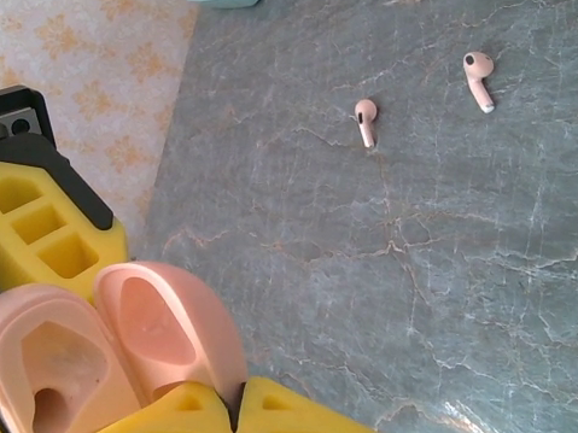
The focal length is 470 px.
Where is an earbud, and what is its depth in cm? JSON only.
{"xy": [479, 66], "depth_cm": 24.4}
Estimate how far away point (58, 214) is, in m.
0.11
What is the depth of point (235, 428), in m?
0.07
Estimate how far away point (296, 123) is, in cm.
40.1
